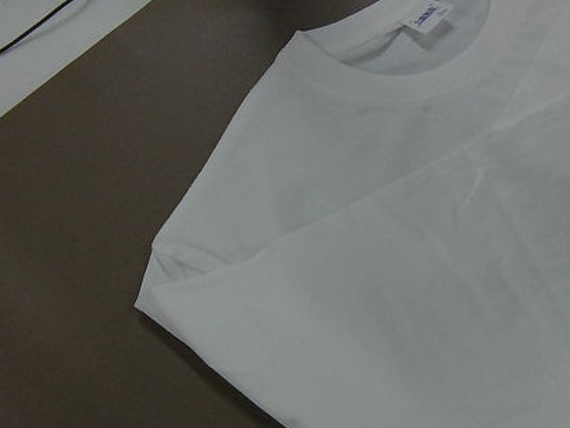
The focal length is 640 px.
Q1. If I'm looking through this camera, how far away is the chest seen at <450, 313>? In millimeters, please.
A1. 362

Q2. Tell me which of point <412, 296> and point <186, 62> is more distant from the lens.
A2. point <186, 62>

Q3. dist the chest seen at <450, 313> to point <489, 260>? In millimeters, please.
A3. 40

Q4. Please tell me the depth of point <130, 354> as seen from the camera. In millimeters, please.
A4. 385

